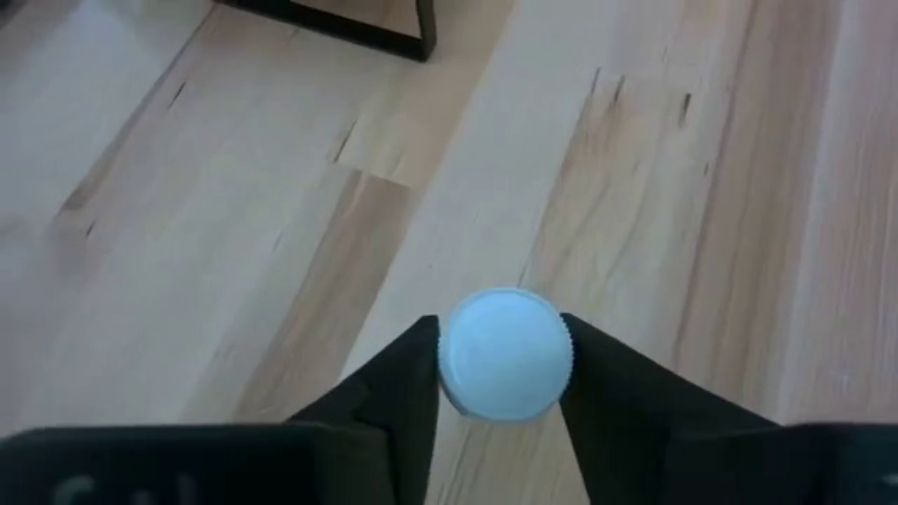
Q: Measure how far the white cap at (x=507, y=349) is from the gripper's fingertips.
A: 0.8 inches
